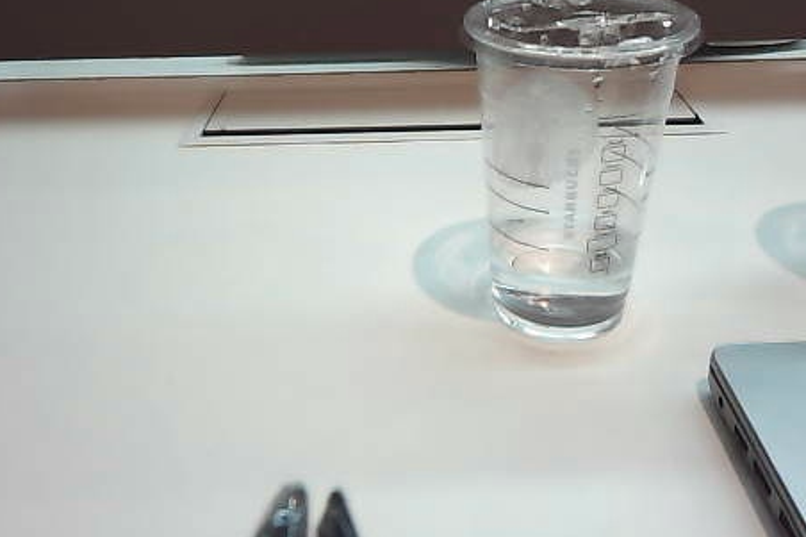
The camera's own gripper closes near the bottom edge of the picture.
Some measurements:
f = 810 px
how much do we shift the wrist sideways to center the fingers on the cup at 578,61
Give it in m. It comes to 0.076 meters to the right.
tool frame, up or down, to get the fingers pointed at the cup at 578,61 Move the gripper down.
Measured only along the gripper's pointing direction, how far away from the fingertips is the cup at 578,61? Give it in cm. About 22.7 centimeters, forward only.
